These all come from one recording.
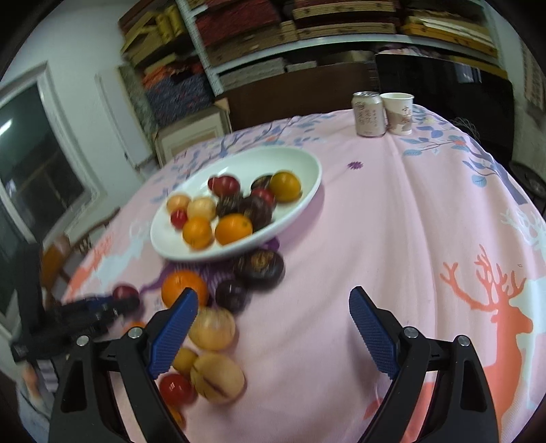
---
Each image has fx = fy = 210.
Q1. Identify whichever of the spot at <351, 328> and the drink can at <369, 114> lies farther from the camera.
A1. the drink can at <369, 114>

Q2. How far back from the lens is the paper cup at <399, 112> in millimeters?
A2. around 307 millimetres

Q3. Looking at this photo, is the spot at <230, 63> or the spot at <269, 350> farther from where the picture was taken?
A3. the spot at <230, 63>

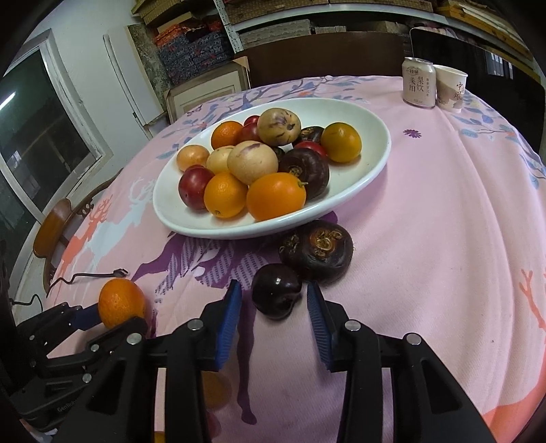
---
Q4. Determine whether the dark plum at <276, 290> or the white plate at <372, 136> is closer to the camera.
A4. the dark plum

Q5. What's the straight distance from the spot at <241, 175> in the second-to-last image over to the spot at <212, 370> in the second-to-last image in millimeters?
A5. around 309 millimetres

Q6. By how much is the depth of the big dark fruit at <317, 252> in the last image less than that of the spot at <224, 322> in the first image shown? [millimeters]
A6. 25 millimetres

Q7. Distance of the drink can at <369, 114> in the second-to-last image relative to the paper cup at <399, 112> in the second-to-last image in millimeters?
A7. around 67 millimetres

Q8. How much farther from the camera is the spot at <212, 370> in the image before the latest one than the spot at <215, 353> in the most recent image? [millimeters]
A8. 51 millimetres

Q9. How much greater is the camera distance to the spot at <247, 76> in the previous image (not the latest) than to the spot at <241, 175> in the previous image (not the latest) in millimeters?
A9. around 617 millimetres

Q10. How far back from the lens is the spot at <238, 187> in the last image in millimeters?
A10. around 156 millimetres

